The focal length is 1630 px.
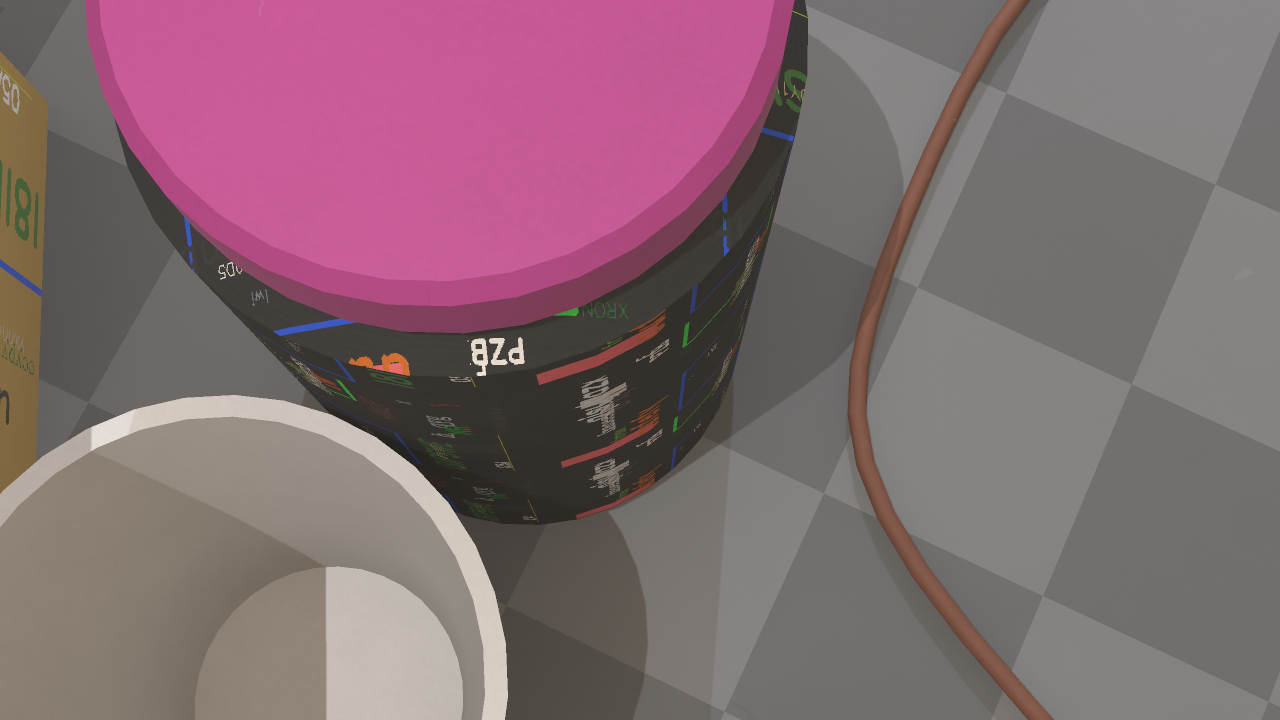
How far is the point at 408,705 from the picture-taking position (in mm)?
295

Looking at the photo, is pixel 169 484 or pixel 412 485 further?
pixel 169 484

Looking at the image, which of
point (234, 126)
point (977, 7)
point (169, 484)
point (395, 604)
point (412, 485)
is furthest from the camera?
point (977, 7)

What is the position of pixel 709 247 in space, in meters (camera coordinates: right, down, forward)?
(0.008, -0.012, 0.179)

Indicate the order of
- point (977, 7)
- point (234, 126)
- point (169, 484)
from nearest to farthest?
point (234, 126) < point (169, 484) < point (977, 7)

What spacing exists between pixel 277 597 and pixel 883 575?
0.112 meters

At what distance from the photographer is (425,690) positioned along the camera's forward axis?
0.296 m

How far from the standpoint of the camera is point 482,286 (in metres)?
0.159

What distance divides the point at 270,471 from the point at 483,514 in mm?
56

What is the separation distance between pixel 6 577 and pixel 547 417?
0.082m

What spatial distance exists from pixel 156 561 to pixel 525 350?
0.367 feet

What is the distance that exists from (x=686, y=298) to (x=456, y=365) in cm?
2.7

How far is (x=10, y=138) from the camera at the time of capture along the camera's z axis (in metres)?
0.303

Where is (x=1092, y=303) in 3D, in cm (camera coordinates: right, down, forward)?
(8.8, -1.1, 31.6)

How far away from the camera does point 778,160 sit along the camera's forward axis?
7.16 inches

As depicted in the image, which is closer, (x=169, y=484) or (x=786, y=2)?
(x=786, y=2)

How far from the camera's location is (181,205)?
0.532 feet

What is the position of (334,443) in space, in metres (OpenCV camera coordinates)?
(-0.041, 0.011, 0.221)

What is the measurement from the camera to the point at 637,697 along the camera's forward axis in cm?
29.9

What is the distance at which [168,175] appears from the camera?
0.162 m

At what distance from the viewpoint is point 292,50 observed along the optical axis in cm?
16.4

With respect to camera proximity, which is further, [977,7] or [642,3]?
[977,7]
